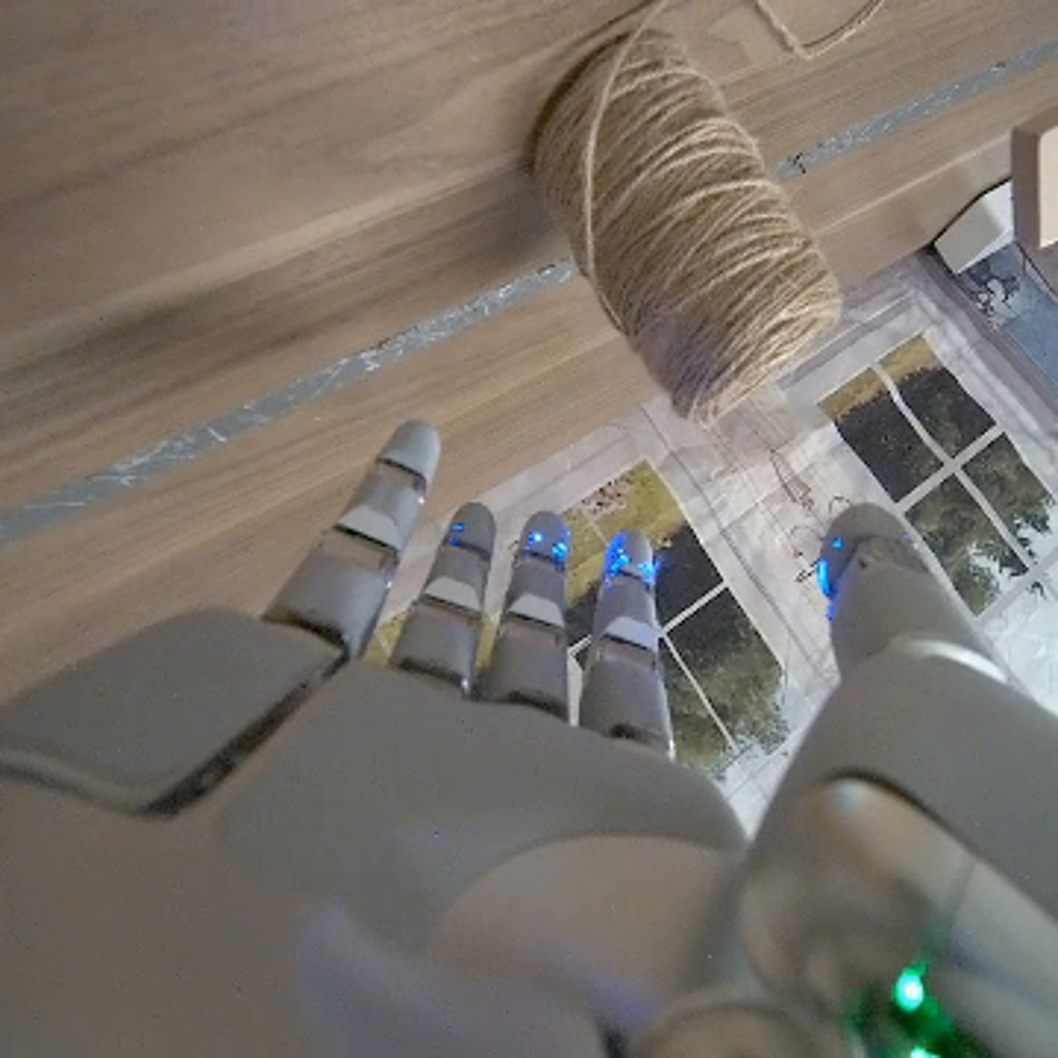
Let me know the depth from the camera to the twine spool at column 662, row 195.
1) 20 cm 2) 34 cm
1) 20 cm
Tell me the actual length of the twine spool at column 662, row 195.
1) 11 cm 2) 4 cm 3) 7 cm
1) 11 cm
